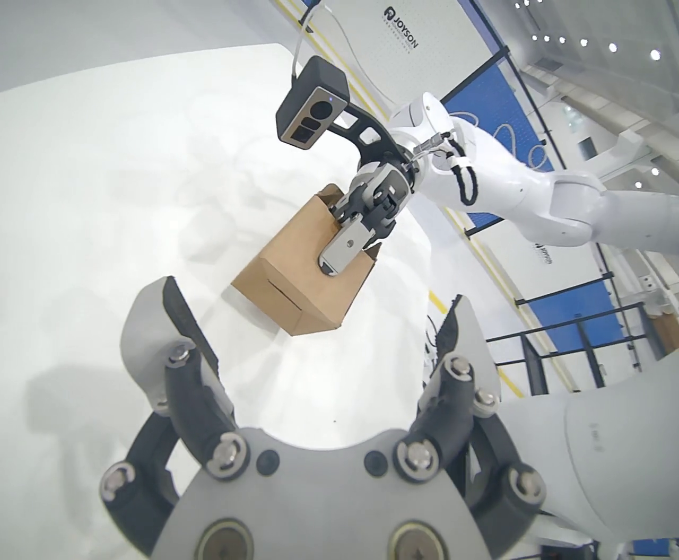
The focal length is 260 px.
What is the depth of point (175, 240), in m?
0.229
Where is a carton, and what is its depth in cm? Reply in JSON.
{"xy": [290, 276], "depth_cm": 18.0}
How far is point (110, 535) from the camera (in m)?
0.132
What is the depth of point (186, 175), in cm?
26.0
